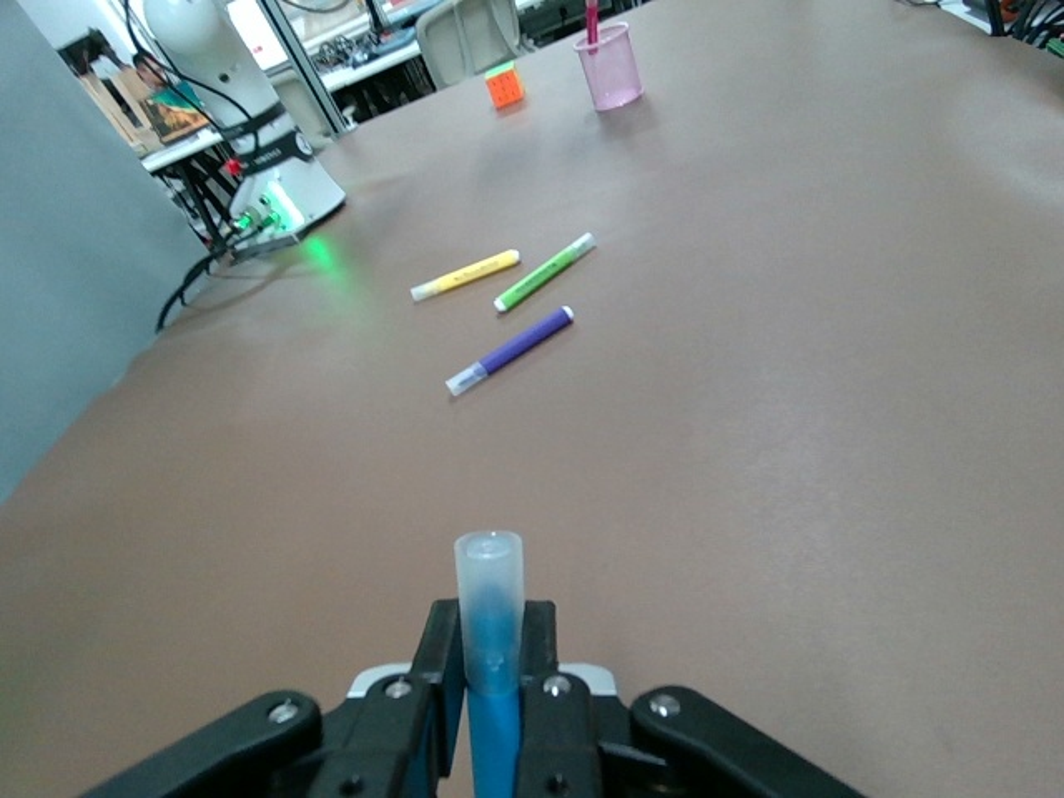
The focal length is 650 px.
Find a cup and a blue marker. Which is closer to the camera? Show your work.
Cup: pixel (607, 62), depth ≈ 97.7 cm
Blue marker: pixel (559, 320), depth ≈ 58.6 cm
Compare the depths: 58.6 < 97.7
Closer to the camera: blue marker
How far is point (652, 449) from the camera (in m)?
0.44
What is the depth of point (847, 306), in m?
0.47
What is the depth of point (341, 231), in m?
1.06
